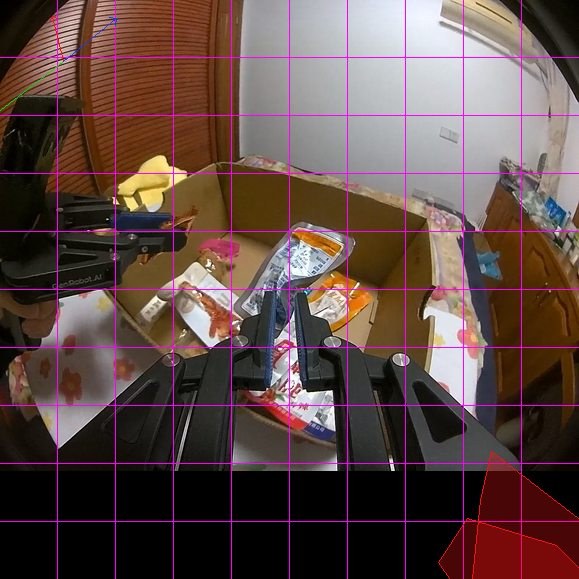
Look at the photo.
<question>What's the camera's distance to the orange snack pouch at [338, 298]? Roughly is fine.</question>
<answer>26 centimeters</answer>
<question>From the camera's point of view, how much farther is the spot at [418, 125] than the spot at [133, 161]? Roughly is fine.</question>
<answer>63 centimeters</answer>
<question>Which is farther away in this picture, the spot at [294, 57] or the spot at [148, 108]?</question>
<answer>the spot at [294, 57]</answer>
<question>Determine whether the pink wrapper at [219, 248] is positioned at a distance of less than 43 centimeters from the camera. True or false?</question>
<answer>true</answer>
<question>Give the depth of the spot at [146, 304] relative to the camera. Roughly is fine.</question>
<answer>25 centimeters</answer>
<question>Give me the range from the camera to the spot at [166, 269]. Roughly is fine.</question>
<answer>27 centimeters</answer>
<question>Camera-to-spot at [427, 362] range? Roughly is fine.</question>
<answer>10 centimeters</answer>
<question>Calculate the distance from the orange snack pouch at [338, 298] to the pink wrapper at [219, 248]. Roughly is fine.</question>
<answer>17 centimeters</answer>
